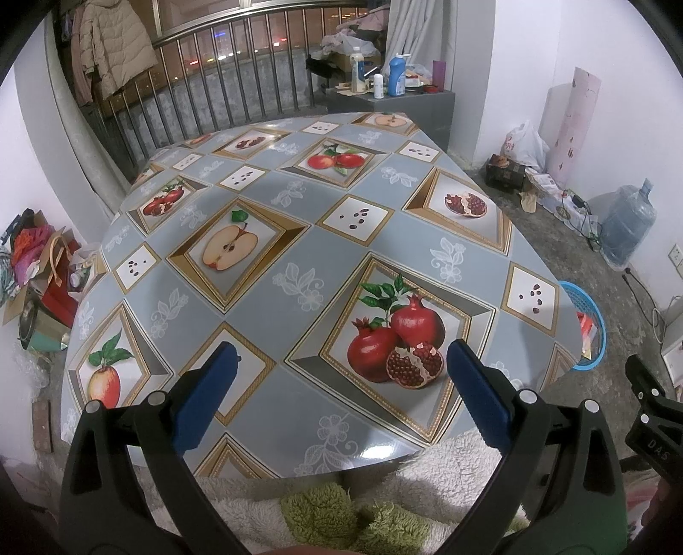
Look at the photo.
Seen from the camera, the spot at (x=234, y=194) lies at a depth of 0.34 meters.
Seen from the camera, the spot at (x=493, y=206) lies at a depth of 0.31 meters.
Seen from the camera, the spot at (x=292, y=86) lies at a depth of 1.86 meters.
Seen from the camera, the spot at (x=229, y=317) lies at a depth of 0.22 meters.
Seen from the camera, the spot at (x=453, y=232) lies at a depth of 0.27 meters.
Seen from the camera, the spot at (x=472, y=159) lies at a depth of 1.23 meters.
